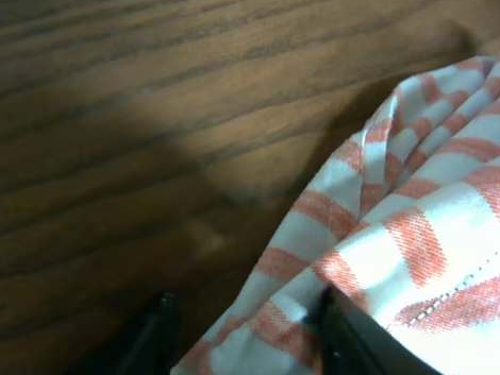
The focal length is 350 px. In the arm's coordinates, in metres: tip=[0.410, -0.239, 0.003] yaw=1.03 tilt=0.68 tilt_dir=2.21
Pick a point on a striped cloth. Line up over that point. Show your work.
Striped cloth: pixel (431, 226)
Spot straight below the gripper: (235, 305)
Gap right in the picture: about 0.044 m
Gap up in the picture: about 0.022 m
Picture right, in the arm's axes = (cos(yaw), sin(yaw)) = (cos(1.03), sin(1.03)) = (0.515, 0.857)
Picture up, in the arm's axes = (-sin(yaw), cos(yaw)) = (-0.857, 0.515)
Move = gap right * picture right + gap up * picture up = 0.044 * (0.515, 0.857) + 0.022 * (-0.857, 0.515) = (0.004, 0.049) m
Goal = tip + move = (0.410, -0.239) + (0.004, 0.049) = (0.414, -0.190) m
Distance to move = sqrt(0.004^2 + 0.049^2) = 0.049 m
Lined up before moving (within 0.02 m)? 0.049 >= 0.02, so no
